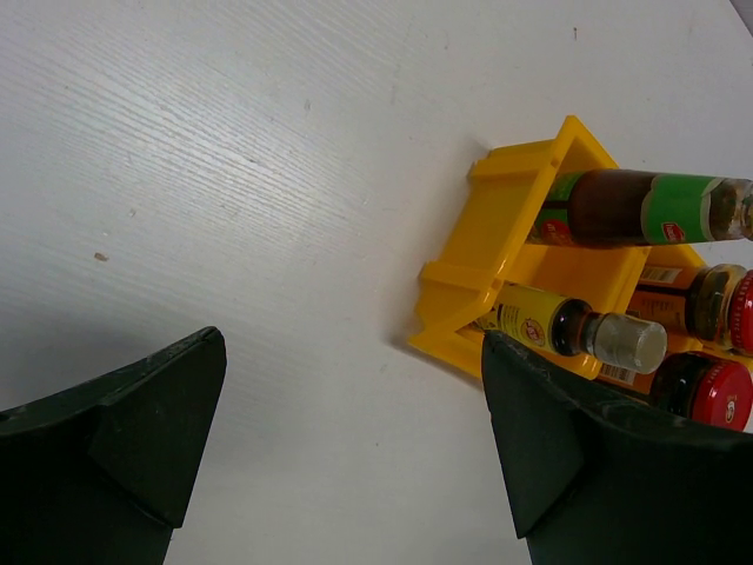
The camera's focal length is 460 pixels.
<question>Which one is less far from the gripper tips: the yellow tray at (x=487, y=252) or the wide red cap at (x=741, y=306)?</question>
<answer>the yellow tray</answer>
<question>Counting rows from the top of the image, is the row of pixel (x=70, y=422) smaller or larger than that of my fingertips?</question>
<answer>larger</answer>
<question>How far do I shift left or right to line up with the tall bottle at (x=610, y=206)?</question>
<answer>right 5.8 inches</answer>
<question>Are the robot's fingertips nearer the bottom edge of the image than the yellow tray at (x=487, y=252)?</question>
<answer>yes</answer>
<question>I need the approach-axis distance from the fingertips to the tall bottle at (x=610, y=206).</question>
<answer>approximately 5.0 inches</answer>
